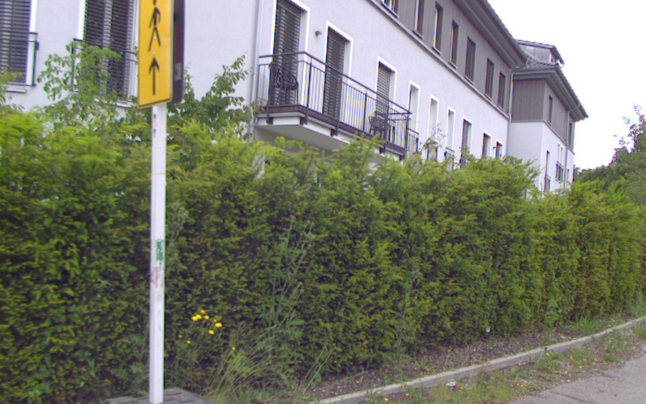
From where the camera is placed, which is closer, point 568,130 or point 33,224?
point 33,224

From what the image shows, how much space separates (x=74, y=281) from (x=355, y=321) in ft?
7.91

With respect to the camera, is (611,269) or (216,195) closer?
(216,195)

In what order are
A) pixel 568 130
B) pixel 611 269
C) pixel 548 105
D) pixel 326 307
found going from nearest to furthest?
pixel 326 307
pixel 611 269
pixel 548 105
pixel 568 130

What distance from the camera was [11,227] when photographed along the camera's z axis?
12.5ft

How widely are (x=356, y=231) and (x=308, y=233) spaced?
2.36ft

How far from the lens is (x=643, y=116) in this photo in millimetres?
16972

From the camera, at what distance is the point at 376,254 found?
5680 mm

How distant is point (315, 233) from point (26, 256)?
7.40 feet

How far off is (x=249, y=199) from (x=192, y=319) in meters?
0.99

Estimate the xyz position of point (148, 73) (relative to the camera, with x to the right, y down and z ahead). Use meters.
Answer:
(-0.99, -0.70, 3.63)

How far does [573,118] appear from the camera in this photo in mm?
43333

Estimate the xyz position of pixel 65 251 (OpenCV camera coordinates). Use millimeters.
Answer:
(-1619, 297, 3945)

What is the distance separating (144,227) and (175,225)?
0.96 feet

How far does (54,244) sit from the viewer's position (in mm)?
3943

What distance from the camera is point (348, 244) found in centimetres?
555

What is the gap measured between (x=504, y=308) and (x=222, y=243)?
390cm

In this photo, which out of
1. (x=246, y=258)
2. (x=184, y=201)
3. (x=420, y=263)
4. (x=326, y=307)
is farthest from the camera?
(x=420, y=263)

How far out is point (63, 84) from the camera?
10.2 m

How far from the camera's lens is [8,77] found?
31.0 ft

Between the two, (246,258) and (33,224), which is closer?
(33,224)

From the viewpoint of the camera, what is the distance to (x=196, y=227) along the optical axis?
4.68 m

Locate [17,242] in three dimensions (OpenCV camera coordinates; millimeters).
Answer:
(-1846, 237, 3792)
